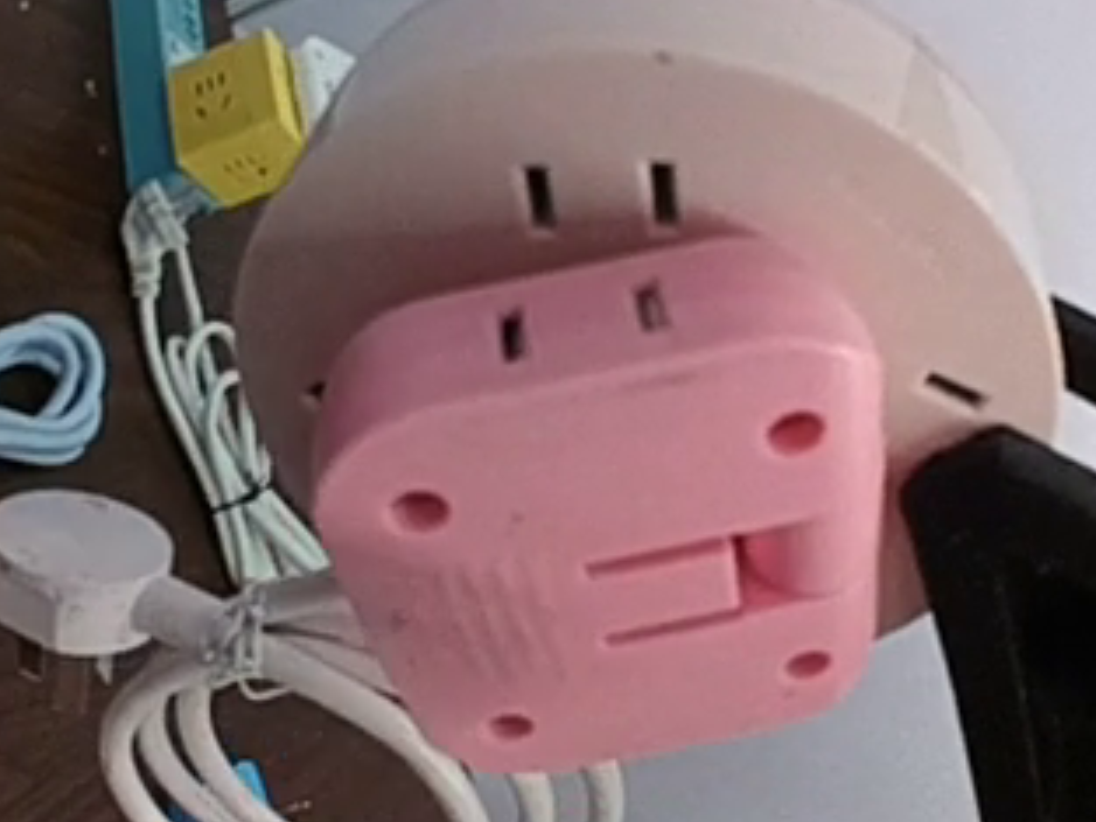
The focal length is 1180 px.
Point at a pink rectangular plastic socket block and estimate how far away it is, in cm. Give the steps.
Position in the image: (600, 473)
Opposite edges: (338, 569), (879, 455)
Span in pixels = sqrt((879 - 338)^2 + (569 - 455)^2) = 553 px
Physical span: about 5.5 cm
Depth = focal length * physical span / span in pixels = 1180 * 5.5 / 553 = 11.7 cm
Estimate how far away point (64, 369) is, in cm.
42.2
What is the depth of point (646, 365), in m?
0.103
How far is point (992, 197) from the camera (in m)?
0.115
